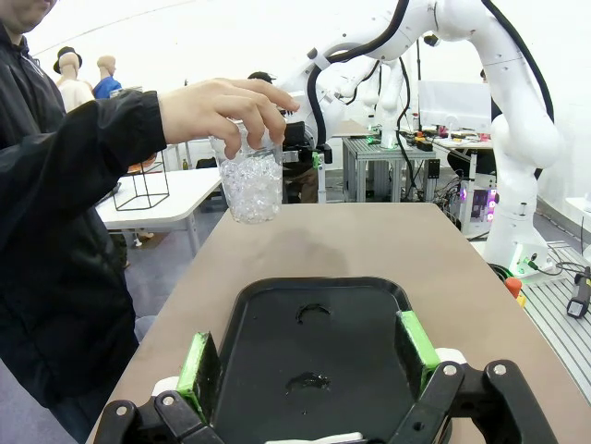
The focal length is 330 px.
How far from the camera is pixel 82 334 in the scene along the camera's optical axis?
0.435 m

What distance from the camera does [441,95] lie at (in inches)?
86.52

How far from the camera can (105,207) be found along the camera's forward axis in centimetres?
99.1

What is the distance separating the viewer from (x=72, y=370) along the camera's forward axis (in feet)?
1.361

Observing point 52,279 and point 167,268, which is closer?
point 52,279

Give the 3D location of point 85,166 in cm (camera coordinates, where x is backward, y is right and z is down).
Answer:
(-28.9, -22.5, -7.5)

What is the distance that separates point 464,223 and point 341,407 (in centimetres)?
260.5

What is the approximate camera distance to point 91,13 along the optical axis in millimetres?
3062

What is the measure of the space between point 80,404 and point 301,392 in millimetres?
407

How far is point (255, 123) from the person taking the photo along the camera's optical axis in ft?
1.032

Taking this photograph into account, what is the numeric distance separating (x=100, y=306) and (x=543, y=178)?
13.024 ft

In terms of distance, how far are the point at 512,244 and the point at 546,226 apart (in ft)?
9.374

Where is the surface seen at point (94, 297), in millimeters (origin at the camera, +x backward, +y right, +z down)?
(-465, -339, 95)

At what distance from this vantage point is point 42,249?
0.375 meters

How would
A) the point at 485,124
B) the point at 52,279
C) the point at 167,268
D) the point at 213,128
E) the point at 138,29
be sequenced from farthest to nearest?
the point at 138,29, the point at 167,268, the point at 485,124, the point at 52,279, the point at 213,128

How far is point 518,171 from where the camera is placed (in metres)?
0.676

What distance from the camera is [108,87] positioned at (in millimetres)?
2167

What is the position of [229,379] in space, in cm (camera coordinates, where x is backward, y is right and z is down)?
(-37.4, -8.9, 17.1)

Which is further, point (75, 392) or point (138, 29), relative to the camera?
point (138, 29)

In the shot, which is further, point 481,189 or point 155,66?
point 155,66

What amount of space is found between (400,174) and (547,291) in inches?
70.74

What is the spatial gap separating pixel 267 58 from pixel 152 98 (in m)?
3.810

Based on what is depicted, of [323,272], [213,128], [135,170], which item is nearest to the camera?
[213,128]
